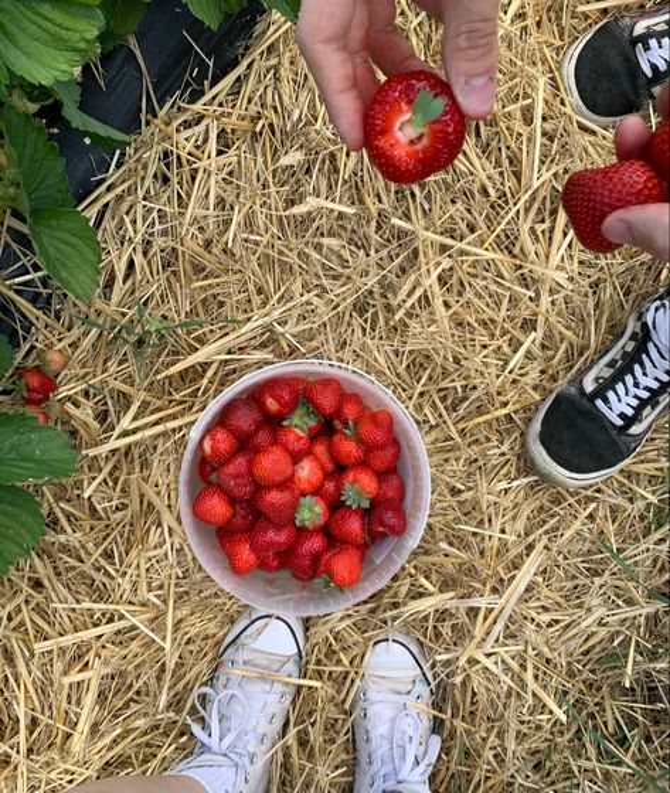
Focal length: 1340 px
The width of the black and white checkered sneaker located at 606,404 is 0.08 meters.
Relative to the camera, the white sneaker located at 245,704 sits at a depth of 1.21 meters.
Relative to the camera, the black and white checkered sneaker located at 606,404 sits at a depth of 1.21 meters.
